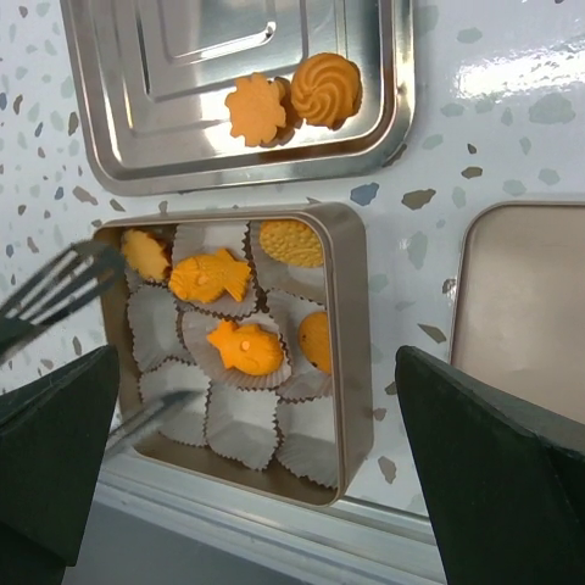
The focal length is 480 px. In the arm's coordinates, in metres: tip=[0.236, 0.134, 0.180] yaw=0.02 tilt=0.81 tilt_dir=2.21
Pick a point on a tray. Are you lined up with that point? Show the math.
Tray: pixel (157, 63)
Where the gripper would land, going straight down: (405, 269)
Offset right in the image ≈ -0.183 m
Offset up in the image ≈ 0.134 m
Image right, in the arm's axes = (cos(yaw), sin(yaw)) = (cos(0.02), sin(0.02)) = (1.000, 0.020)
Image up, in the arm's axes = (-sin(yaw), cos(yaw)) = (-0.020, 1.000)
Move = offset right · image right + offset up · image up = -0.183 · (1.000, 0.020) + 0.134 · (-0.020, 1.000) = (-0.186, 0.130) m
New position = tip + move = (0.236, 0.134) + (-0.186, 0.130) = (0.050, 0.264) m
Distance to move = √((-0.186)² + 0.130²) = 0.227 m
Lined up (within 0.02 m)? 0.227 ≥ 0.02, so no
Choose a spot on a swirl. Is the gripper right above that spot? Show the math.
Swirl: pixel (326, 84)
Where the gripper would land, going straight down: (405, 269)
Offset right in the image ≈ -0.048 m
Offset up in the image ≈ 0.106 m
Image right, in the arm's axes = (cos(yaw), sin(yaw)) = (cos(0.02), sin(0.02)) = (1.000, 0.020)
Image up, in the arm's axes = (-sin(yaw), cos(yaw)) = (-0.020, 1.000)
Move = offset right · image right + offset up · image up = -0.048 · (1.000, 0.020) + 0.106 · (-0.020, 1.000) = (-0.050, 0.105) m
New position = tip + move = (0.236, 0.134) + (-0.050, 0.105) = (0.186, 0.239) m
Distance to move = √((-0.050)² + 0.105²) = 0.116 m
Lined up (within 0.02 m)? 0.116 ≥ 0.02, so no
